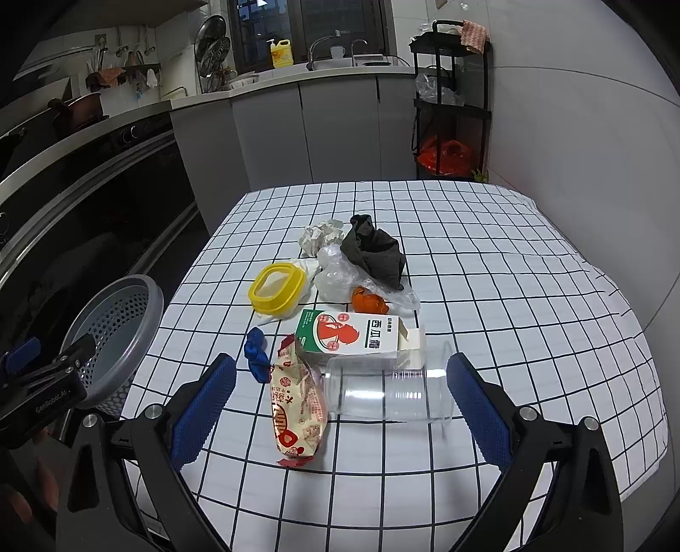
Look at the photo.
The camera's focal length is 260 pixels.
To get the dark cloth at <376, 255> over to the blue scrap, would it have to go right or left in the image?
[a] right [b] left
b
depth check: moving the snack wrapper to the dark cloth at <376, 255>, does it go closer to the camera or farther from it?
[a] closer [b] farther
b
From the camera's point of view, does the snack wrapper need to move closer or farther to get to the yellow-rimmed tub at <276, 291>?
[a] farther [b] closer
a
The blue scrap is the destination. Which way should the orange peel be pushed: left or right?
[a] left [b] right
a
